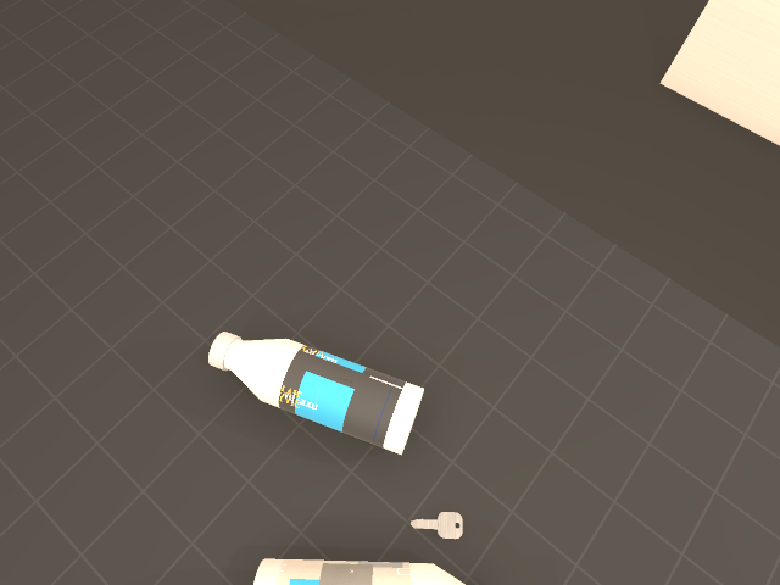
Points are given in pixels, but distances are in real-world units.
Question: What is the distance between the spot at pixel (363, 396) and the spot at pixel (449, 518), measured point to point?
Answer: 0.117 m

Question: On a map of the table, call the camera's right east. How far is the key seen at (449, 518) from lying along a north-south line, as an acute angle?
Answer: 88 deg

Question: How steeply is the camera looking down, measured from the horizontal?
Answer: 64 deg

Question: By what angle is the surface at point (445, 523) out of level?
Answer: 0 deg

